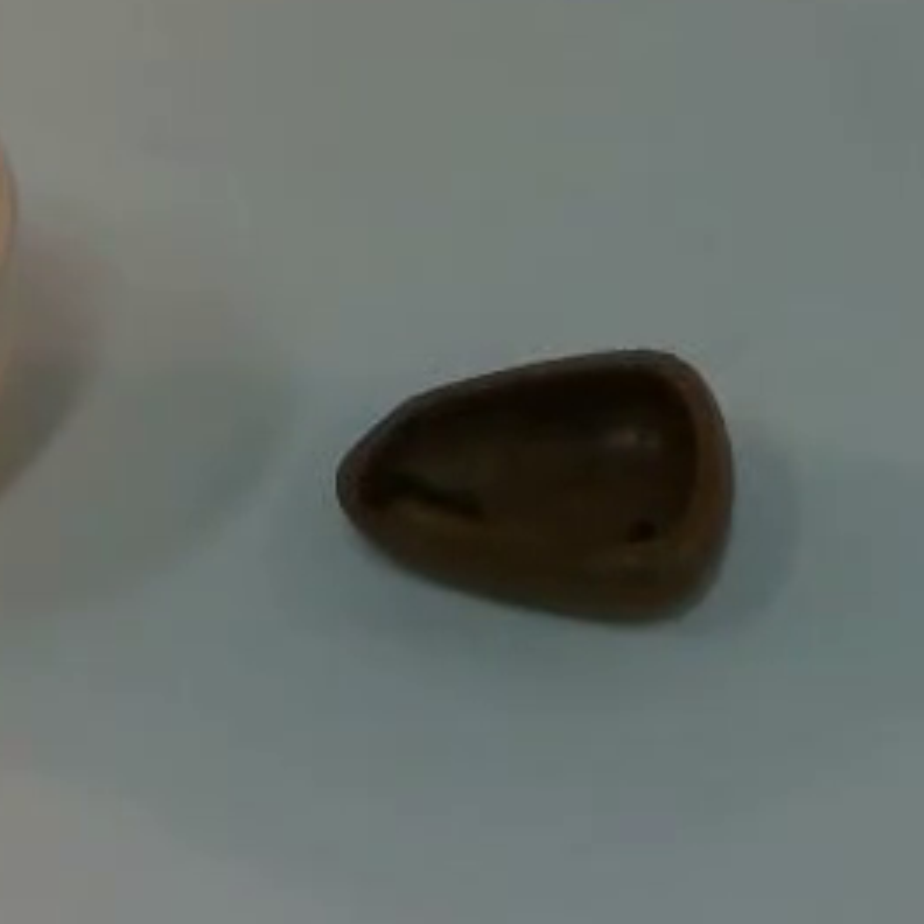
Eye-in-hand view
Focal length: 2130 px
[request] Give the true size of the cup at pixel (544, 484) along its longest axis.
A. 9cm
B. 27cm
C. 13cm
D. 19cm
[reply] A.
